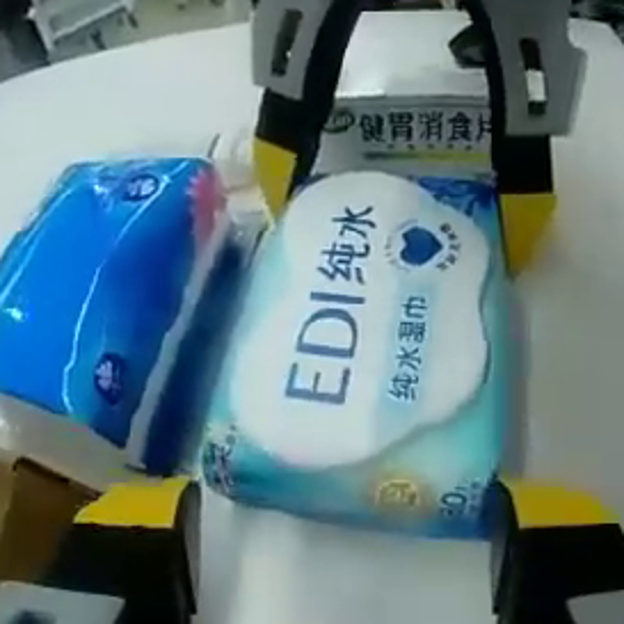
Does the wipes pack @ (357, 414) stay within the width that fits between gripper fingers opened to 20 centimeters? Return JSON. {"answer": true}
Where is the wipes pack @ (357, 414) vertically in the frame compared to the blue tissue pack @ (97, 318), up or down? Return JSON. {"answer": "down"}
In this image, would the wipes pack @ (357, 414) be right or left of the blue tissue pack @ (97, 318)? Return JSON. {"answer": "right"}
